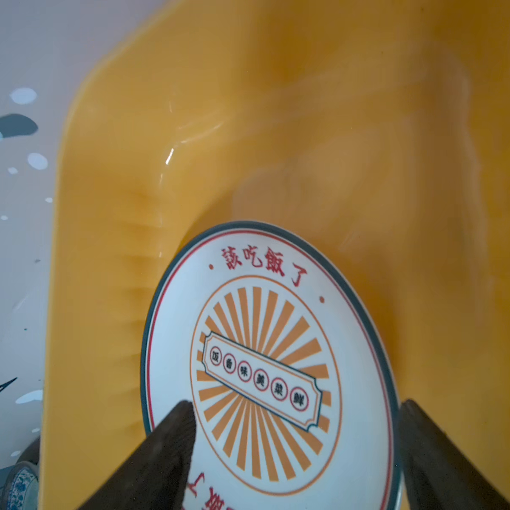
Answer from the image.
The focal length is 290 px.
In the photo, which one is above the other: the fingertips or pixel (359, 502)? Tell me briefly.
In the photo, the fingertips are above pixel (359, 502).
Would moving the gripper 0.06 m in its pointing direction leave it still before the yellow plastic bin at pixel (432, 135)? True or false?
True.
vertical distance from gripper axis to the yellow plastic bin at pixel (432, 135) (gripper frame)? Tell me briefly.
0.073 m up in the tool frame.
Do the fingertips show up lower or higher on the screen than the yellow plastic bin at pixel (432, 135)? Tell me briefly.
In the image, the fingertips appear lower than the yellow plastic bin at pixel (432, 135).
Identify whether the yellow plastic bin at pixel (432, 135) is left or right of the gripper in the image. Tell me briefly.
Right!
